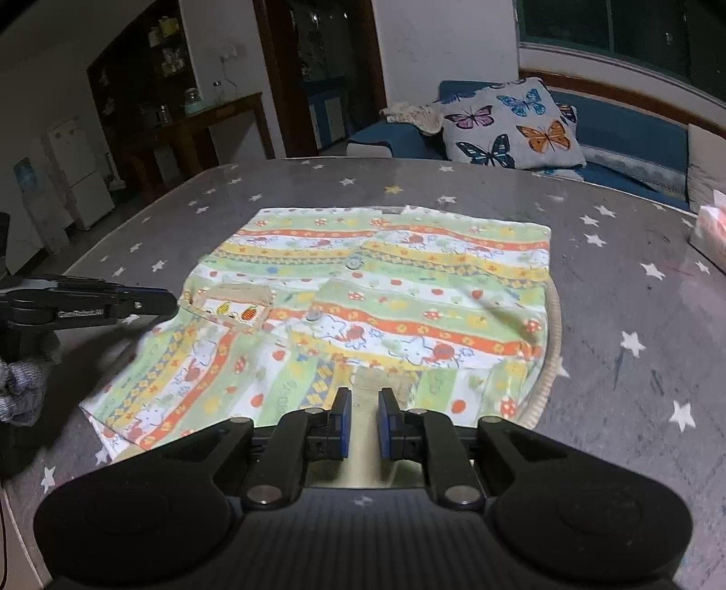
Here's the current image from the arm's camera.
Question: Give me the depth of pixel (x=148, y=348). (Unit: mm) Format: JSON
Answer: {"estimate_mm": 237}

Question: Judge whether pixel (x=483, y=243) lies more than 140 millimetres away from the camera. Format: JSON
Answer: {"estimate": true}

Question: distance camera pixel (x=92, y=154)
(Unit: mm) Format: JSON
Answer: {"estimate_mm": 2748}

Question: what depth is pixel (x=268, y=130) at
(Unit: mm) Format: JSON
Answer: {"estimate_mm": 2227}

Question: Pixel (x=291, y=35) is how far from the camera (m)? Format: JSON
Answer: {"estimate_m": 1.804}

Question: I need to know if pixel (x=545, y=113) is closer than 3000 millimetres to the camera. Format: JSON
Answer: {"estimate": true}

